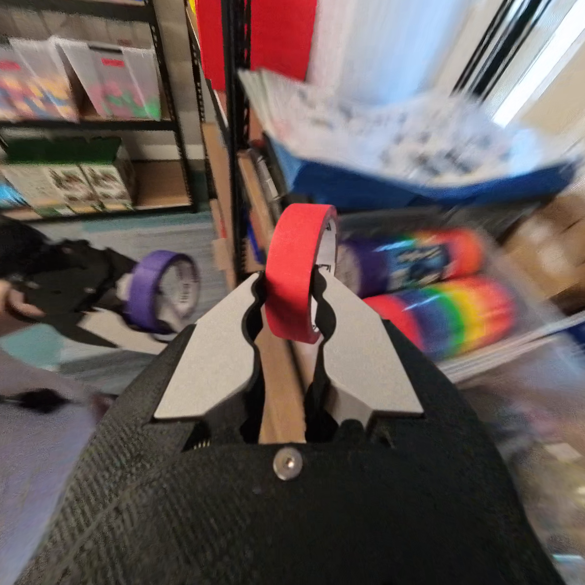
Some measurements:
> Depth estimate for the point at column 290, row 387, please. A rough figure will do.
37 cm
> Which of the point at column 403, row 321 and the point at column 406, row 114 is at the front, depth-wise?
the point at column 403, row 321
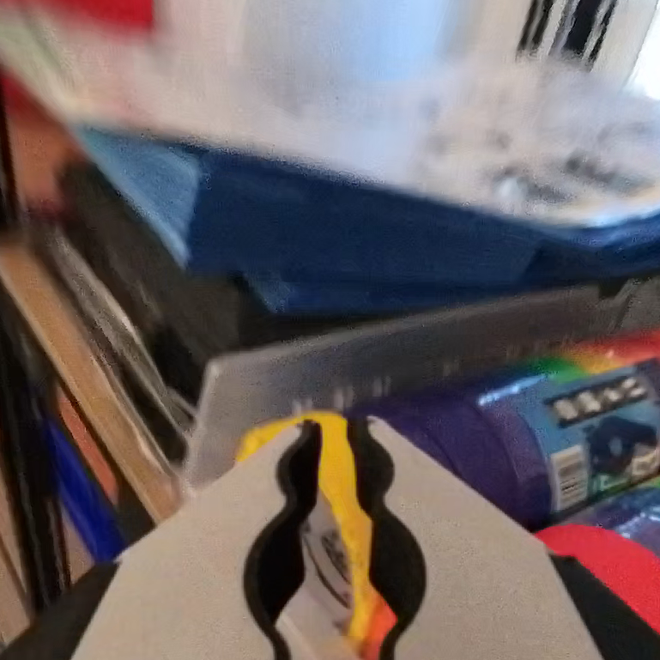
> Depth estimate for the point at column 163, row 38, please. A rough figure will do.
84 cm
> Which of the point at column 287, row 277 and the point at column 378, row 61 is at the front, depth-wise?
the point at column 287, row 277
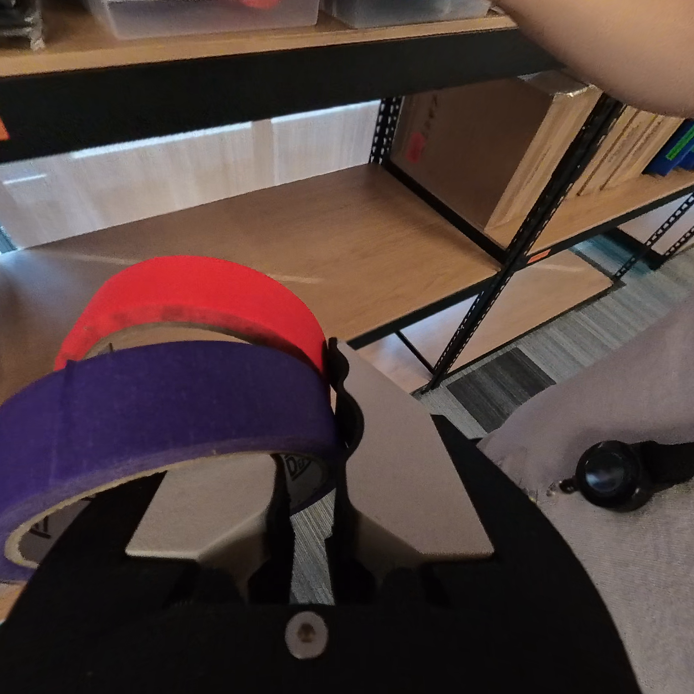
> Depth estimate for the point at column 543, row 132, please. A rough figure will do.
93 cm
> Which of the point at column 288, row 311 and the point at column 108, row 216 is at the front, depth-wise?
the point at column 288, row 311
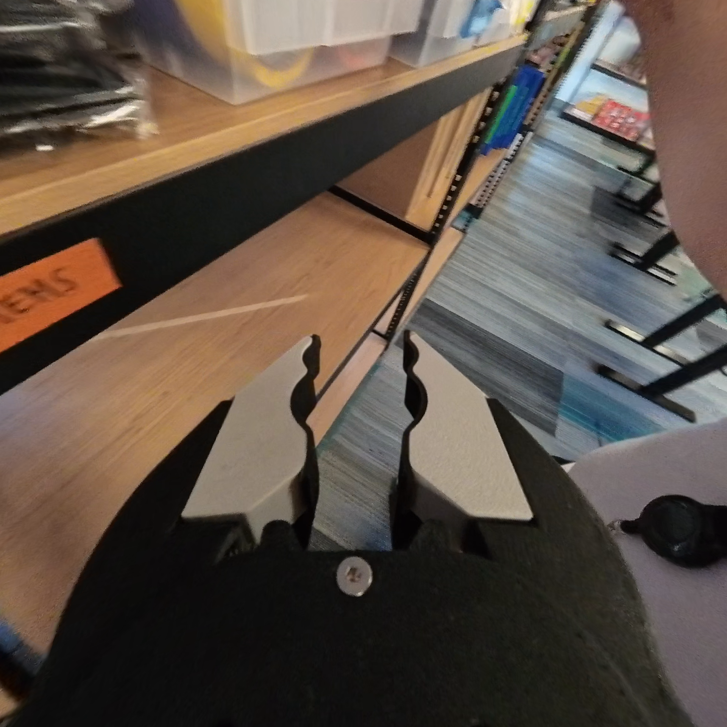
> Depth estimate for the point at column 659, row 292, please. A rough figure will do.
249 cm
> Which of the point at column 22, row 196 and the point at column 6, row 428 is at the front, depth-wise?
the point at column 22, row 196
